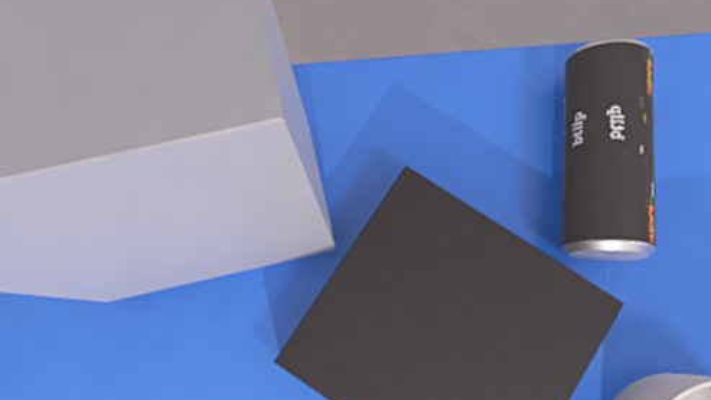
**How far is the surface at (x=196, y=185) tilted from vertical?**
approximately 0°

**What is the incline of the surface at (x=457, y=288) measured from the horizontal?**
approximately 0°

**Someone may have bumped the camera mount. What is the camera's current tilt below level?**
approximately 76°

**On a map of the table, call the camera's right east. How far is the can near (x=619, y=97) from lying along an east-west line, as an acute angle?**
approximately 85°

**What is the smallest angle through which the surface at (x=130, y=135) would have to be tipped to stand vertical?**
approximately 90°

